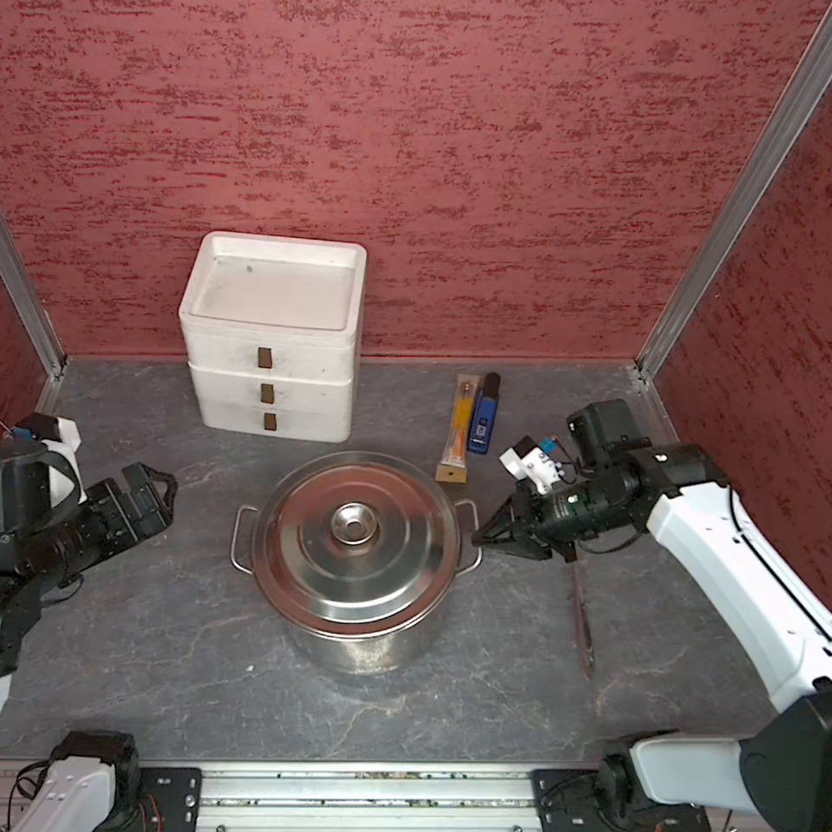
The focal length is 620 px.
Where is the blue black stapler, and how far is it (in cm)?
(485, 417), 108.6 cm
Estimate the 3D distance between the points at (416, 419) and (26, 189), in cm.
75.6
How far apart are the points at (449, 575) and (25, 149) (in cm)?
86.7
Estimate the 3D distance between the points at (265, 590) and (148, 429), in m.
0.486
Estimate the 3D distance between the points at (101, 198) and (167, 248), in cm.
12.7
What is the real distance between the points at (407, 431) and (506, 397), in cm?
21.9
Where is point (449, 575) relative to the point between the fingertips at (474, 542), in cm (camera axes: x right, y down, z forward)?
-3.4, 3.5, -1.9
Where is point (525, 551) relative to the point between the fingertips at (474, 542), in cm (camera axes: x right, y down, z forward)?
4.1, -0.3, -6.5
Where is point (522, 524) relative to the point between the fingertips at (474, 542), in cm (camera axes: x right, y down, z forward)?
2.9, -3.8, -9.2
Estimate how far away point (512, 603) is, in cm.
92.3
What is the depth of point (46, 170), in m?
0.963
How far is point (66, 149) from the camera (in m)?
0.934
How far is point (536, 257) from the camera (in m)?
1.087
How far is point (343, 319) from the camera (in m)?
0.946
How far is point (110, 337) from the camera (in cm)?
123.6
